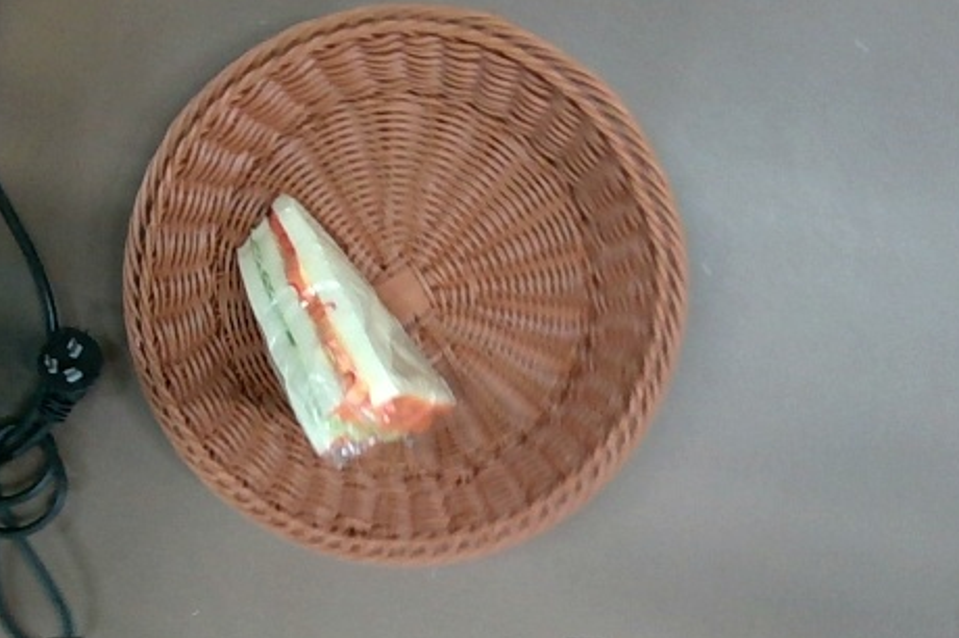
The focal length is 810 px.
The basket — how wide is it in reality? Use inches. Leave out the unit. 11.4
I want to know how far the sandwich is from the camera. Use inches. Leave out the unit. 15.0
